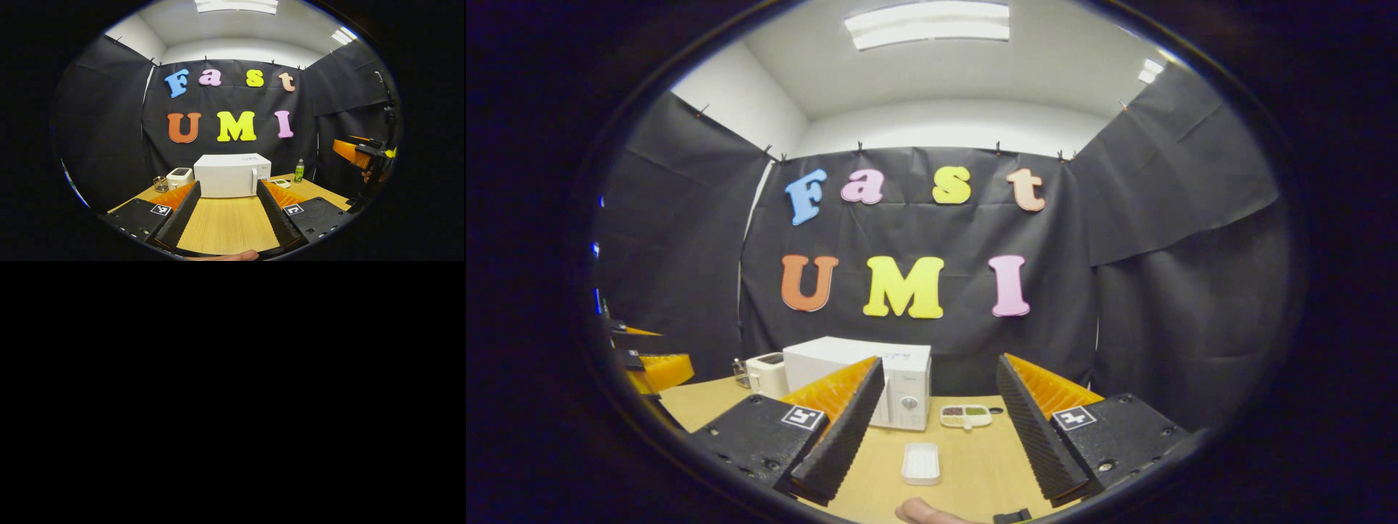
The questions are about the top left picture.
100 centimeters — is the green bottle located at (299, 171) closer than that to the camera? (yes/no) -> yes
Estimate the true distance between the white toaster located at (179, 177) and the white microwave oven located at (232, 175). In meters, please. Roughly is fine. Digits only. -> 0.28
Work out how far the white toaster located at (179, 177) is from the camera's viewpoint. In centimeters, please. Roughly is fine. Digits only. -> 53
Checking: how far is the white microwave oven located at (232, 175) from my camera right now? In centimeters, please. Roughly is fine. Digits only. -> 54
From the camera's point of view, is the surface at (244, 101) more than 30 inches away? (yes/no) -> yes
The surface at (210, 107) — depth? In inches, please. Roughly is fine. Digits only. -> 39
